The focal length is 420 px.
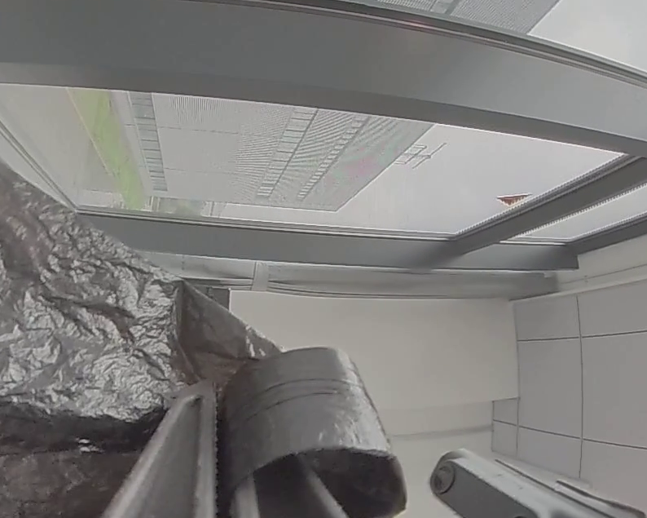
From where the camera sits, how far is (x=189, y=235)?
1.848 meters

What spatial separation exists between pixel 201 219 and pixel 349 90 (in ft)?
4.330

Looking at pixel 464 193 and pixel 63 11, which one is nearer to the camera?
pixel 63 11

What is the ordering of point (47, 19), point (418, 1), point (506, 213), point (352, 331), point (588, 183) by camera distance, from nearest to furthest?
point (47, 19) < point (418, 1) < point (588, 183) < point (506, 213) < point (352, 331)

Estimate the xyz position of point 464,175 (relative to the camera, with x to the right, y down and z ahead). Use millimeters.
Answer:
(479, -263, 1420)

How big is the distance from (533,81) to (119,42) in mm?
671

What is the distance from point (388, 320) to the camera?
2.882 meters

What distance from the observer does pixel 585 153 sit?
50.75 inches

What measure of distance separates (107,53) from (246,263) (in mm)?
1833

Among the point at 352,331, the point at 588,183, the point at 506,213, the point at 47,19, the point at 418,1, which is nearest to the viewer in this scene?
the point at 47,19

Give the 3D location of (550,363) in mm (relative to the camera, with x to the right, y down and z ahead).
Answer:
(1652, 784, 3060)

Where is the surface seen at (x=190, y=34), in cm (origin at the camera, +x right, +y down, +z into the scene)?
(-17.5, -30.7, 50.9)

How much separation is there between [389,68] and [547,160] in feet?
3.196

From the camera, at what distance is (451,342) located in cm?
309.3

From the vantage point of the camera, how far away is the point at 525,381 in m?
3.291

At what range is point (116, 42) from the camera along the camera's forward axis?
479mm

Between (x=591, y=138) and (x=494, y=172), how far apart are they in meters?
0.690

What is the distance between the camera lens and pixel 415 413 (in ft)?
10.896

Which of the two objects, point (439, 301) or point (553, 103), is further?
point (439, 301)

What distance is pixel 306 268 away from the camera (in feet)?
7.735

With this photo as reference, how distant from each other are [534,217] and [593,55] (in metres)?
1.086

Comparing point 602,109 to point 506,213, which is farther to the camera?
point 506,213

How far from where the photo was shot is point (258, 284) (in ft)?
7.692
